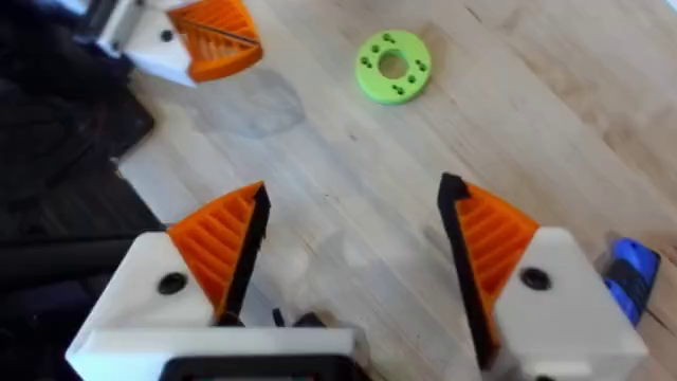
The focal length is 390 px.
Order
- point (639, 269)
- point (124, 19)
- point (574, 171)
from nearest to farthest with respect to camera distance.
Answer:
point (124, 19), point (639, 269), point (574, 171)

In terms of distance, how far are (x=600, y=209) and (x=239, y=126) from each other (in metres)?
0.445

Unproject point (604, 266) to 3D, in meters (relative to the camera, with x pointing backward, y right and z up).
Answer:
(-0.444, 0.300, -0.093)

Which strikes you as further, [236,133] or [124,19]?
[236,133]

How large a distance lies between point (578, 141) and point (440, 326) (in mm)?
276

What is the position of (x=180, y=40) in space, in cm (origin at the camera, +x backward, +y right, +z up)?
(-30.5, -12.8, 11.4)

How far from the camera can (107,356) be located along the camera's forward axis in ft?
0.362

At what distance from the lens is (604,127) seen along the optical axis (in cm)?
46.8

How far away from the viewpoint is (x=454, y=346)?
0.438 m

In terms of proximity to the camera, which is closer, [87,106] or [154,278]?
[154,278]

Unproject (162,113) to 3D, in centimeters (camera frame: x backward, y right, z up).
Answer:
(-49.7, -23.2, 9.2)

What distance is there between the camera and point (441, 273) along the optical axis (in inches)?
17.73

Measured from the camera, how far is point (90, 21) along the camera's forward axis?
28.9cm

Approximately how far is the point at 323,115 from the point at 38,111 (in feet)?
1.194

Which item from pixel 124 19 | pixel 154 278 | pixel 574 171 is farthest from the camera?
pixel 574 171

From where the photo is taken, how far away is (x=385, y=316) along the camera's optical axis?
1.463 ft

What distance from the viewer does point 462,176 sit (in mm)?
466

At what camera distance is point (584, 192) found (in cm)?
45.7

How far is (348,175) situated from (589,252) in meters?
0.294

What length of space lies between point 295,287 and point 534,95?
0.373 meters

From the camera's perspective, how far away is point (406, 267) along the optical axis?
1.487 ft

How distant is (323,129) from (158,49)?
0.220 meters

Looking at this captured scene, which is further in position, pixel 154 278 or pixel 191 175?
pixel 191 175
